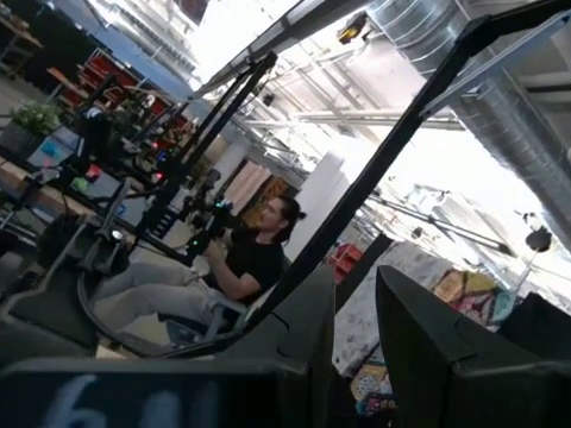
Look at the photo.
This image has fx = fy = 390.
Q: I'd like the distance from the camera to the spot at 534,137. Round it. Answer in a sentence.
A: The depth of the spot at 534,137 is 2.77 meters.
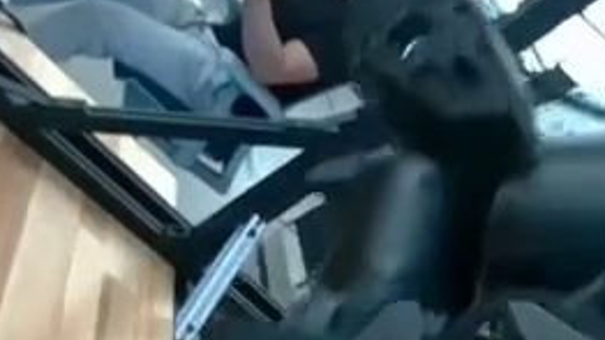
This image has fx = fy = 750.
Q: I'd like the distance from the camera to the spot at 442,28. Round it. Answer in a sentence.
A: The depth of the spot at 442,28 is 0.28 meters.
